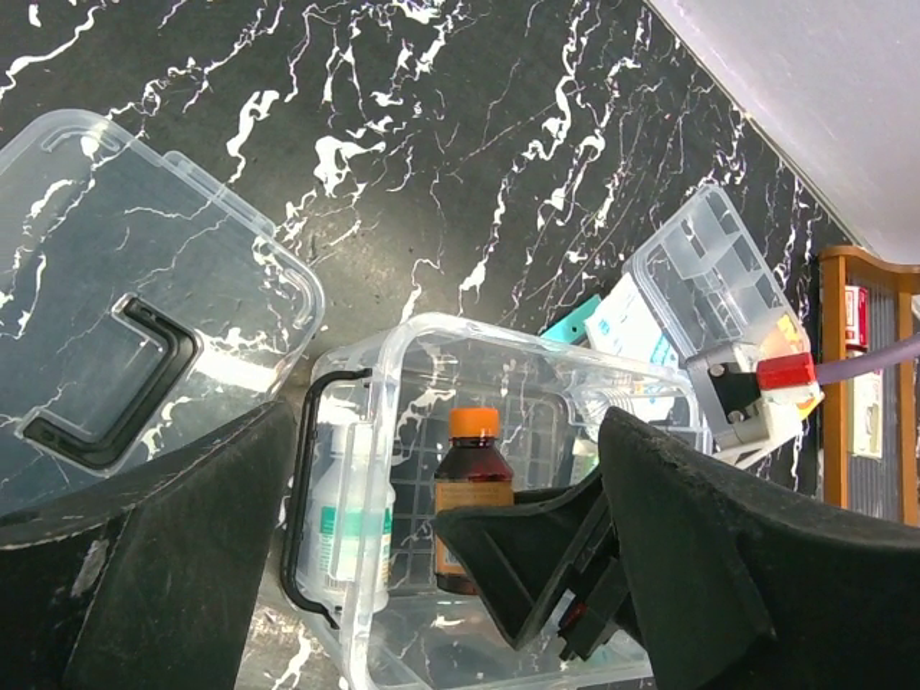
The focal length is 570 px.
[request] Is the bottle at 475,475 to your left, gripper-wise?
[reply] no
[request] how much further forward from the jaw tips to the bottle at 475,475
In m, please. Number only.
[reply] 0.062
